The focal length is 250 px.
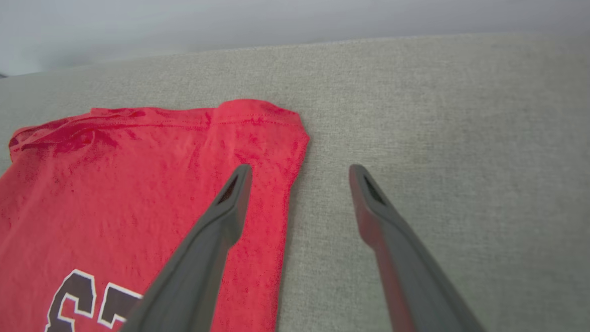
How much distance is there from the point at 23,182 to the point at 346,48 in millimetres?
350

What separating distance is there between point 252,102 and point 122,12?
0.369 metres

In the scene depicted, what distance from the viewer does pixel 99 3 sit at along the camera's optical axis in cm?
36.3

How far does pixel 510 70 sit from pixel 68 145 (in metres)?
0.399

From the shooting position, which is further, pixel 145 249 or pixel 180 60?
pixel 180 60

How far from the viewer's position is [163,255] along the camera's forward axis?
185mm

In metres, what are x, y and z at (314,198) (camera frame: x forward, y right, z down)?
(0.172, 0.013, 0.022)

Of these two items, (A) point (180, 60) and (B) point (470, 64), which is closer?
(B) point (470, 64)

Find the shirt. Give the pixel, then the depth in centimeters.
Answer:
(127,181), 21.3 centimeters

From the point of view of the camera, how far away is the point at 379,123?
0.179 metres

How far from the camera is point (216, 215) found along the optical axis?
0.265 ft

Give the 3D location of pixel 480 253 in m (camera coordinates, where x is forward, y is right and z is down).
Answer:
(0.144, 0.111, 0.053)

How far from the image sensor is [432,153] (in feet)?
0.541

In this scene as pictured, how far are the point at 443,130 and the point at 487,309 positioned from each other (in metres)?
0.112

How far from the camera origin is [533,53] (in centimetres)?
17.5

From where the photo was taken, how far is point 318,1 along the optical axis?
0.330 metres

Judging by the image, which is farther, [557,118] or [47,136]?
[47,136]

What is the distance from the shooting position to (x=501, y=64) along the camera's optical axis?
0.176m
